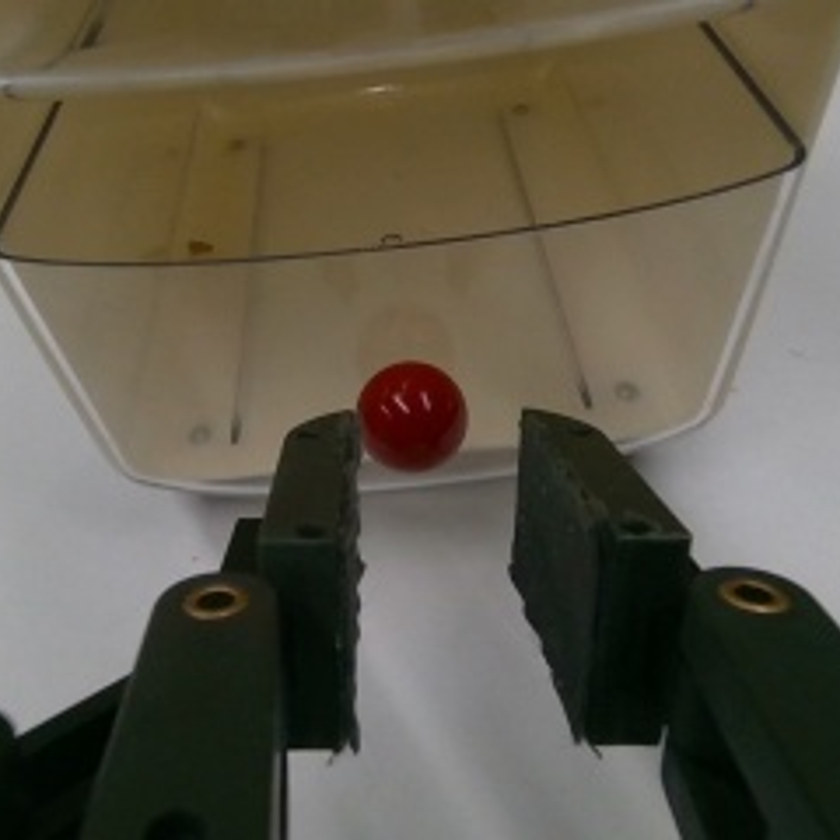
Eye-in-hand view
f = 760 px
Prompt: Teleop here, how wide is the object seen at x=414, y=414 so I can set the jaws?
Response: 0.6in

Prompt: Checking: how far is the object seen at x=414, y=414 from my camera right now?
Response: 3.9in

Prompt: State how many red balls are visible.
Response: There is one red ball.

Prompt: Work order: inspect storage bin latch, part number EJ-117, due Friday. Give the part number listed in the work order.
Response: EJ-117

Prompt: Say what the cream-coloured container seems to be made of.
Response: Plastic, it seems.

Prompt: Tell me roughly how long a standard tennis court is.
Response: A standard tennis court is about 23.8 metres (78 feet) long.

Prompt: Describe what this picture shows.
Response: Two dark gripper jaws are open near a shiny red ball, in front of a cream-coloured container with a clear panel, on a white surface.

